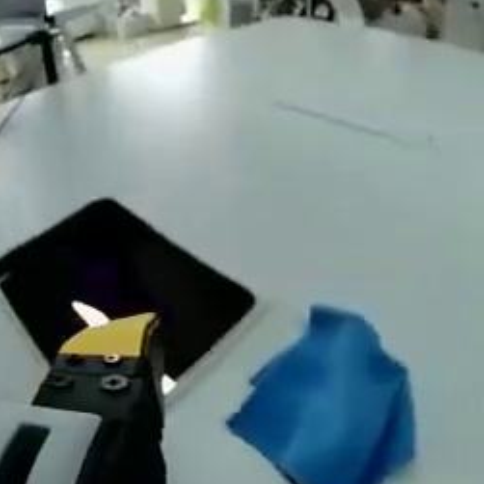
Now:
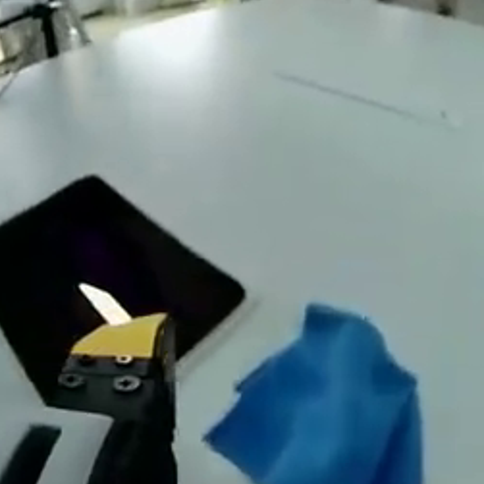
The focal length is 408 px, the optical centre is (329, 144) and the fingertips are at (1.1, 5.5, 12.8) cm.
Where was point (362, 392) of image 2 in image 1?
[361, 381]
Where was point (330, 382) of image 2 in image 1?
[333, 374]
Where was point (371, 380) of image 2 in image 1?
[368, 371]
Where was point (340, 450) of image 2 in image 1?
[343, 431]
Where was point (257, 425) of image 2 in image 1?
[270, 412]
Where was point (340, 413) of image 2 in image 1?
[342, 400]
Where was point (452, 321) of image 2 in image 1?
[438, 320]
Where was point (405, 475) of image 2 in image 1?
[401, 450]
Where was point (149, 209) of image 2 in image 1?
[161, 228]
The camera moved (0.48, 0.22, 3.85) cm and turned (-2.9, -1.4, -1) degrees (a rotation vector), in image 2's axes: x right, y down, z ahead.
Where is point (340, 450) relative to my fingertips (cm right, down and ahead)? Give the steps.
Match in image 1: (343, 431)
Lens distortion: too large to triangulate
Depth by eye: about 15.2 cm
Right of the camera: about 0.5 cm
Down from the camera: about 14.4 cm
From the fingertips = (right, down, depth) - fingertips = (0.5, 14.4, 15.2) - (1.1, 5.5, 12.8) = (-0.6, 8.9, 2.4) cm
If I closed now, would that point be between the fingertips? no
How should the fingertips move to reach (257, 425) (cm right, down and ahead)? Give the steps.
Match in image 1: (270, 412)
Lens distortion: too large to triangulate
Depth by eye: about 17.4 cm
Right of the camera: about -3.8 cm
Down from the camera: about 14.7 cm
From the fingertips = (right, down, depth) - fingertips = (-3.8, 14.7, 17.4) - (1.1, 5.5, 12.8) = (-4.9, 9.2, 4.6) cm
If I closed now, would that point be between the fingertips? no
